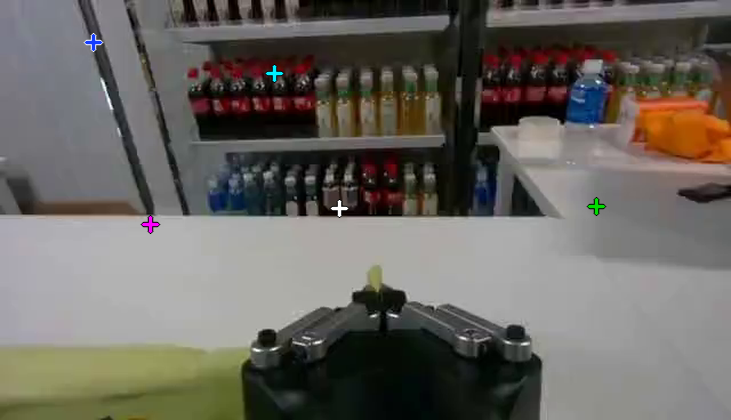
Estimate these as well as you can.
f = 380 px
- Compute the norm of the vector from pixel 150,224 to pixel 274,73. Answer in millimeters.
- 788 mm.
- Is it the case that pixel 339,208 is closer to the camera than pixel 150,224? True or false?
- False.
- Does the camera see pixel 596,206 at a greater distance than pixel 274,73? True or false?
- False.
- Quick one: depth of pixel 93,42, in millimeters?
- 1727 mm.
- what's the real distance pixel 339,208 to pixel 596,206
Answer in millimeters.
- 900 mm.
